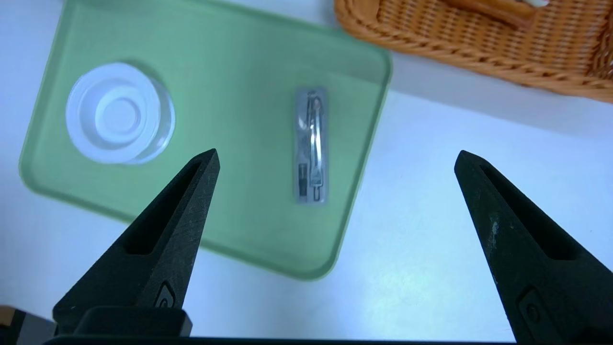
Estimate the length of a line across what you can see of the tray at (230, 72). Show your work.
True span: about 39.1 cm
Edge pixels: (43, 73), (363, 168)
Apparent span = sqrt((363 - 43)^2 + (168 - 73)^2) = 334 px
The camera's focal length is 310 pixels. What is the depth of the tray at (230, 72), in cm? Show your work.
Distance from the camera = focal length * true span / apparent span = 310 * 39.1 / 334 = 36.3 cm
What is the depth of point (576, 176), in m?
0.323
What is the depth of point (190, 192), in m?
0.095
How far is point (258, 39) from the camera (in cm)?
34.7
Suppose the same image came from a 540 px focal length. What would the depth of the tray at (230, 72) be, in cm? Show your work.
Distance from the camera = focal length * true span / apparent span = 540 * 39.1 / 334 = 63.2 cm
